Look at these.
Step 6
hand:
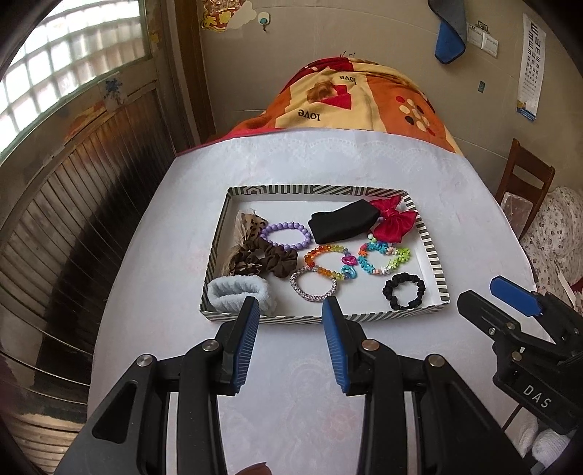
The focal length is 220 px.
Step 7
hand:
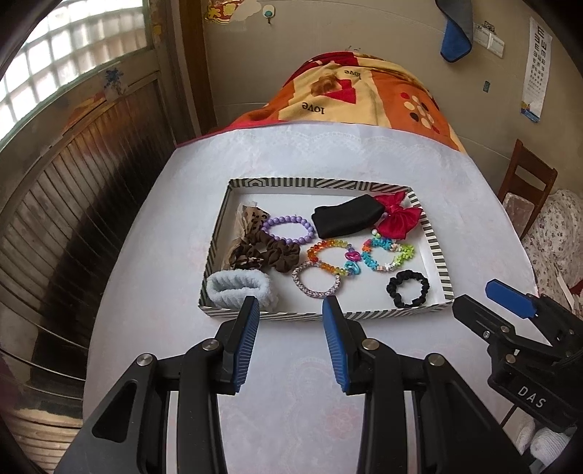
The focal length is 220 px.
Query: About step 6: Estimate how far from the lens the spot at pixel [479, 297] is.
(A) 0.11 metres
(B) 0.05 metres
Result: (A)
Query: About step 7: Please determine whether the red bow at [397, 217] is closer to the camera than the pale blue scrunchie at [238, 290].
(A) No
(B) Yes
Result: (A)
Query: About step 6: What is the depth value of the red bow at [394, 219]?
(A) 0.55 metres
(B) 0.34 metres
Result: (B)
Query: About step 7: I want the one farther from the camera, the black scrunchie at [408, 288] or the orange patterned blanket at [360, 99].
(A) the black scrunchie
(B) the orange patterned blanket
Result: (B)
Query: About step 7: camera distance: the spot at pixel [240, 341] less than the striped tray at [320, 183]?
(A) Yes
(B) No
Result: (A)
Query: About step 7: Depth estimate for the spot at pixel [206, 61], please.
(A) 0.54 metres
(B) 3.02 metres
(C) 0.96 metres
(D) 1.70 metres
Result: (A)
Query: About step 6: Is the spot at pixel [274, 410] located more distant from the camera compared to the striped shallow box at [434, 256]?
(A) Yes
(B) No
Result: (B)
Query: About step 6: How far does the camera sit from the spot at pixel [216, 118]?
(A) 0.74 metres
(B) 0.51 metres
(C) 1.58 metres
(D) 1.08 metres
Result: (A)
